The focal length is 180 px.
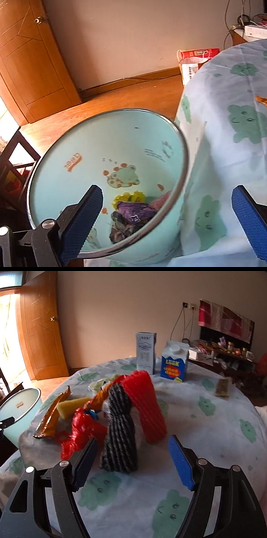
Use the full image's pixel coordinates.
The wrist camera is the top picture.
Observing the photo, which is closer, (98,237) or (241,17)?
(98,237)

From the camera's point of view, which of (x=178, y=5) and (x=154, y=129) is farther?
(x=178, y=5)

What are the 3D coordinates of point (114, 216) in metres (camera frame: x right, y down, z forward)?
(-0.044, 0.169, 0.348)

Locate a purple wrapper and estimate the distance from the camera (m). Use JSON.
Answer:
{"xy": [134, 210], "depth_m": 0.321}

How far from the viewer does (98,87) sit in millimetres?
1791

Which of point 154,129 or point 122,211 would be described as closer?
point 154,129

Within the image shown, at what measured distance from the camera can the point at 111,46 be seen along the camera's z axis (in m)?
1.526

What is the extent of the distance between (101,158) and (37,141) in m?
1.520

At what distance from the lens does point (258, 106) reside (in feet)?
0.589

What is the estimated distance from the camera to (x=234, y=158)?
0.154 meters

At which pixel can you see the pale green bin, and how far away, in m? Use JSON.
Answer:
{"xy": [108, 181], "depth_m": 0.369}

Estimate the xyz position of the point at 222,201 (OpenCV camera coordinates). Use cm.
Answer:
(8.3, 6.6, 14.9)

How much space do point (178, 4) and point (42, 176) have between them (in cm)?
160.3

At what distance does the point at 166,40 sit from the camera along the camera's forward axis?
146.4cm

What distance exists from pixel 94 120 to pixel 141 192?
19.9 cm

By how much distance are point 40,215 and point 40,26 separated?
1.668m

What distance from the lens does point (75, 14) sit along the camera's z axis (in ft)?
4.299

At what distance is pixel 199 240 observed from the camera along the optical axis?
0.159 metres

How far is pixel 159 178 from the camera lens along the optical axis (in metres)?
0.345
